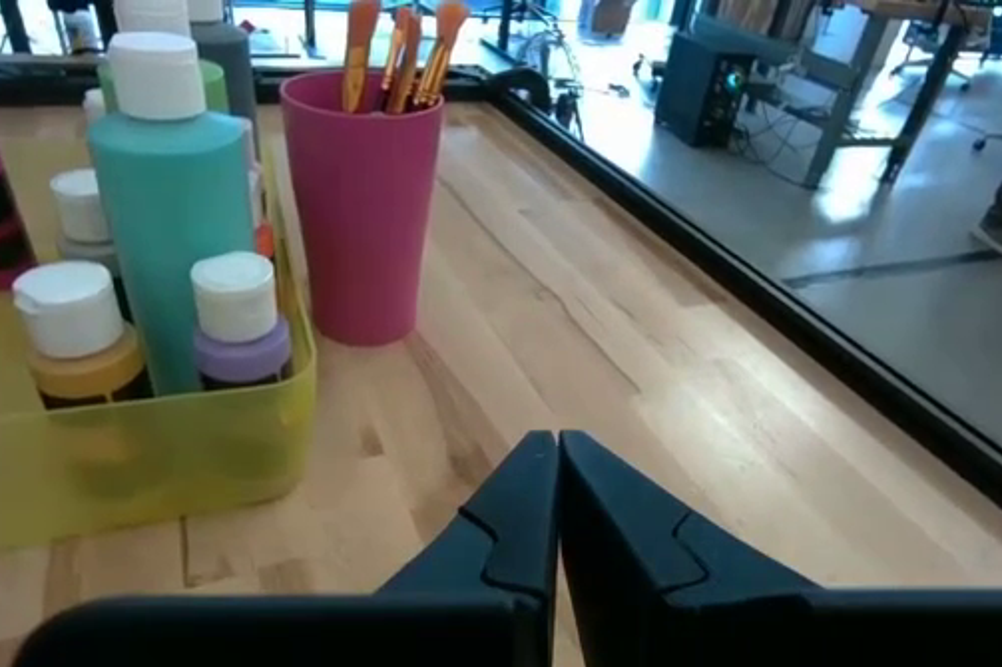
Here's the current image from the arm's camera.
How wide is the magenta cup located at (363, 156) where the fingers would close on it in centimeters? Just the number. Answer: 6.4
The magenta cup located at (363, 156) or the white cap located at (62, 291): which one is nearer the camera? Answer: white cap
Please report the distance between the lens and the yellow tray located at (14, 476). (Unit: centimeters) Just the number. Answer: 21.3
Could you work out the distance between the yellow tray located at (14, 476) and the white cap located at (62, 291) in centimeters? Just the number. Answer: 6.7
